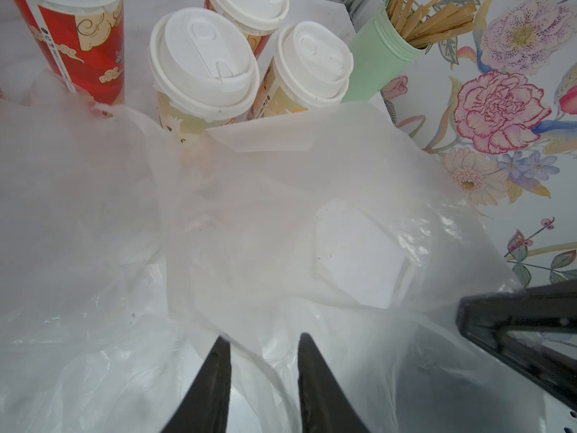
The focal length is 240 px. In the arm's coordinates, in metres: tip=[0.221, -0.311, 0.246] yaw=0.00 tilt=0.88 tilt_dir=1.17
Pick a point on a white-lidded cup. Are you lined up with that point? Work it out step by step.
White-lidded cup: pixel (205, 71)
Where the gripper would land if it went straight down: (183, 313)
Error right in the image ≈ -0.025 m (measured parallel to the ground, though from here the point appears right of the landing spot)
Error up in the image ≈ 0.168 m
Image right, in the arm's axes = (cos(yaw), sin(yaw)) = (cos(0.00), sin(0.00)) = (1.000, 0.000)
Image up, in the arm's axes = (-sin(yaw), cos(yaw)) = (0.000, 1.000)
Move = error right × image right + error up × image up = -0.025 × (1.000, 0.000) + 0.168 × (0.000, 1.000) = (-0.025, 0.168) m
Target = tip + move = (0.221, -0.311) + (-0.025, 0.168) = (0.196, -0.143) m
Distance to move = √((-0.025)² + 0.168²) = 0.170 m
Lined up (within 0.02 m)? 0.170 ≥ 0.02, so no
